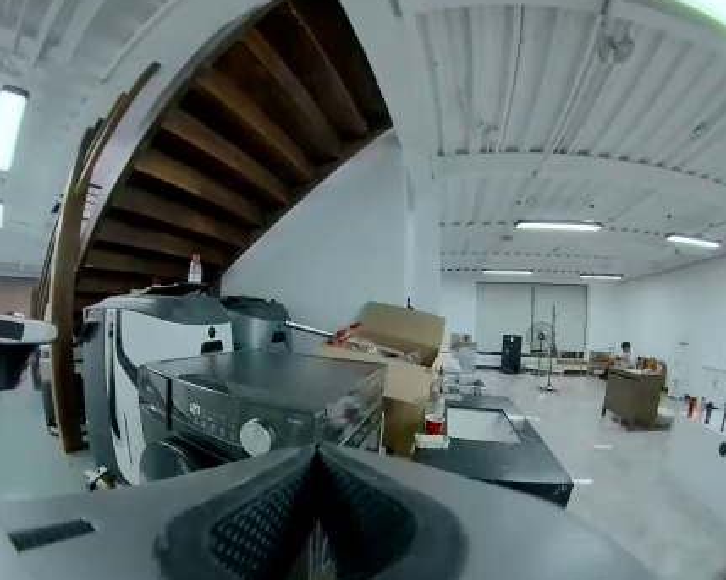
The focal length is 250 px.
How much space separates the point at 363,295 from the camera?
1.847 metres

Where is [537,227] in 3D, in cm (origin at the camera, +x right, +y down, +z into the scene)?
(214.5, -79.6, 291.5)

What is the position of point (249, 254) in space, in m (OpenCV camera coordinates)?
(-0.977, -0.327, 2.089)

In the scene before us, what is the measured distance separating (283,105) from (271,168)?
0.478 meters

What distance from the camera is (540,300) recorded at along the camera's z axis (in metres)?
4.466

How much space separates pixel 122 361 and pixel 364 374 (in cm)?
92.5

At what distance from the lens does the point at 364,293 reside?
1.847m

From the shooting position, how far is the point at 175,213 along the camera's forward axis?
4.561 feet

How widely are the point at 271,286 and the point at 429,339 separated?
129.0 cm

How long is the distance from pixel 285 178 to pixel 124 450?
1946mm

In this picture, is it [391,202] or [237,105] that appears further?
[391,202]

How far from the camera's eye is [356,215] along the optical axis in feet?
6.246

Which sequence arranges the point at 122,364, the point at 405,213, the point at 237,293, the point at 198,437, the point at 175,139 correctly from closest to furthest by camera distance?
the point at 198,437, the point at 122,364, the point at 175,139, the point at 405,213, the point at 237,293

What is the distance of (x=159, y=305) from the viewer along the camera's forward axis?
2.609ft

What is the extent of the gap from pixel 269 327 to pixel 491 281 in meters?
4.729

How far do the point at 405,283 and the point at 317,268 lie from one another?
668mm

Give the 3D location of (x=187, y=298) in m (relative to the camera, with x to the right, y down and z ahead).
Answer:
(-0.719, 0.021, 0.900)

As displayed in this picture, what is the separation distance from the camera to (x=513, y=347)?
5.415 metres

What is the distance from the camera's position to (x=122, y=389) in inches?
26.81

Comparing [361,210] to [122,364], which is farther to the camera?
[361,210]

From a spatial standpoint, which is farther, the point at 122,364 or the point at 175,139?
the point at 175,139

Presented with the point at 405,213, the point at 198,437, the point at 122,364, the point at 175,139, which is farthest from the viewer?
the point at 405,213

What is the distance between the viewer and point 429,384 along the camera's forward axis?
934mm
